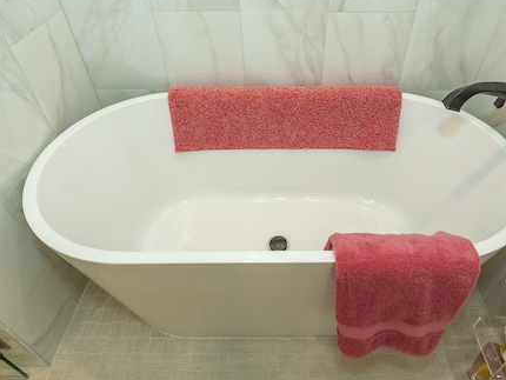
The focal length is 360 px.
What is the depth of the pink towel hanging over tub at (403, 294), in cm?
81.1
